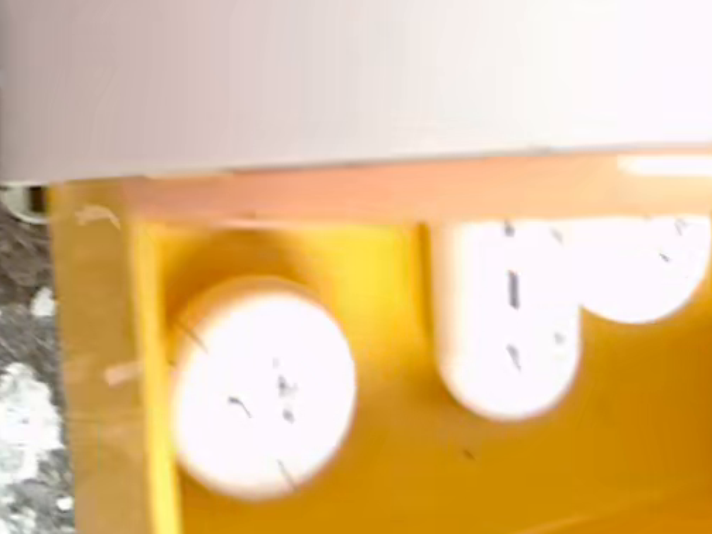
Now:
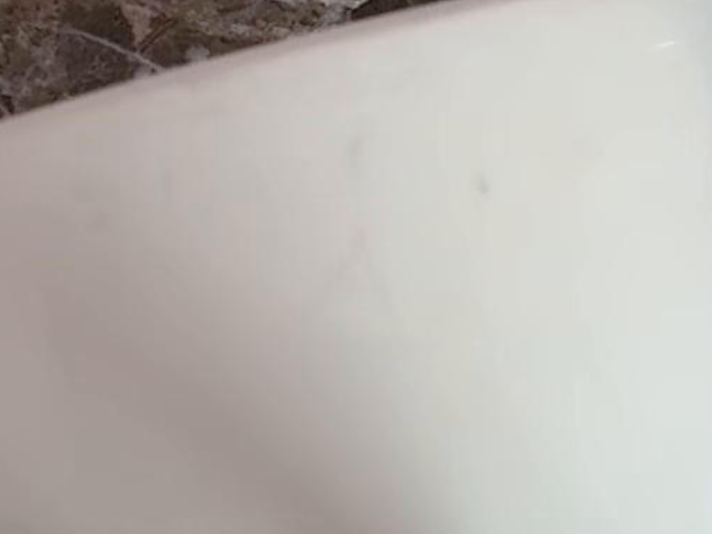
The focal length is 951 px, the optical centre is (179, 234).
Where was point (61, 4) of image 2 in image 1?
out of view
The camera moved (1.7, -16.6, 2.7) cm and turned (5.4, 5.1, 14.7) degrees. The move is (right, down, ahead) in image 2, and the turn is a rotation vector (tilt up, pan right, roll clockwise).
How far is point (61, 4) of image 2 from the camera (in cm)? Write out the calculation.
In image 1: out of view, so can't triangulate
Estimated depth ~ 33.5 cm
